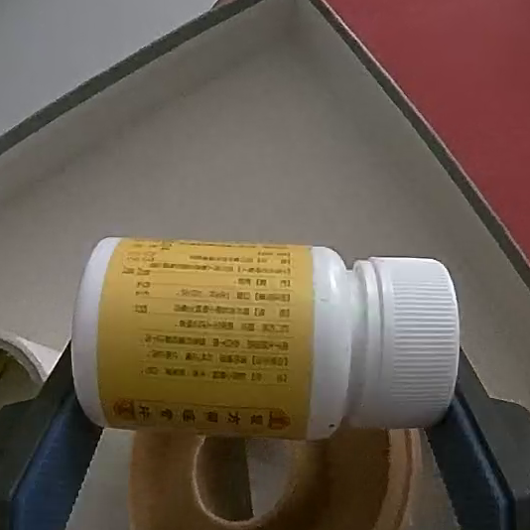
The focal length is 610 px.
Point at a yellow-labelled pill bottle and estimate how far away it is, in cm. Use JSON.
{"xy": [204, 335], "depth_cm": 8.9}
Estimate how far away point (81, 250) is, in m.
0.207
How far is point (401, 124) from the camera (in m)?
0.183
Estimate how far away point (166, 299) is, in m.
0.091
